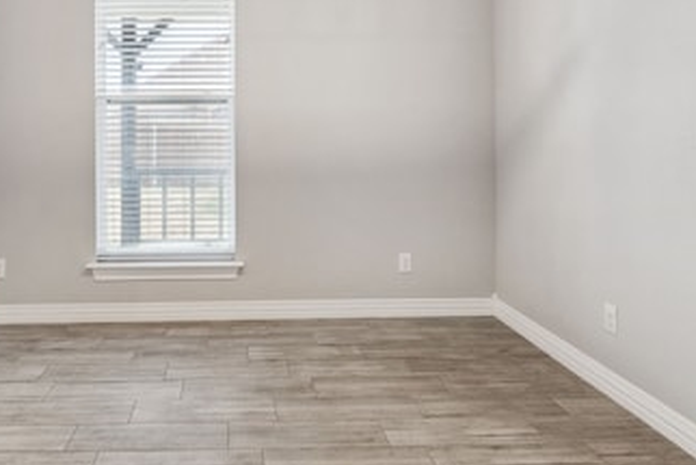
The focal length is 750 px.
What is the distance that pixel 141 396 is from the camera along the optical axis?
11.4 ft

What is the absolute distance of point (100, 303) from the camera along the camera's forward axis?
4.76 m

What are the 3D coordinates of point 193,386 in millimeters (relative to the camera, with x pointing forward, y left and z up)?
(3656, 751, -730)

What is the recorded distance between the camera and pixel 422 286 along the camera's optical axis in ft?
16.8

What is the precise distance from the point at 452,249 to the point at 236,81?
70.8 inches

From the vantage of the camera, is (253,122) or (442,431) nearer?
(442,431)

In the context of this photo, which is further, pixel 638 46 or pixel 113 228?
pixel 113 228

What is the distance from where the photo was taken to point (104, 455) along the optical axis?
286 cm

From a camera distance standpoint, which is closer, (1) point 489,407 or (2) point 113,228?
(1) point 489,407

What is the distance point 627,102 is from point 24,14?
3.52 metres

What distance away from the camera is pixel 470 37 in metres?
4.98

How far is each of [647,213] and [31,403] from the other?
9.16 feet

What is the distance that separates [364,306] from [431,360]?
36.6 inches

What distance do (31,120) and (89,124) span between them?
37cm

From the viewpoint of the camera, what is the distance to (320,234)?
16.3 feet

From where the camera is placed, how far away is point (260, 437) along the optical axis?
309 cm

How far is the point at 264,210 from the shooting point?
4.88 metres

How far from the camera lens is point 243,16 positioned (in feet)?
15.4

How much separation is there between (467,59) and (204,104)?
175 cm

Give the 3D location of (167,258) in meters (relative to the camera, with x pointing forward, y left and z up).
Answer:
(4.80, 1.17, -0.17)

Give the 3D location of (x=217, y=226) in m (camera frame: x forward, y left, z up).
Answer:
(4.88, 0.86, 0.04)
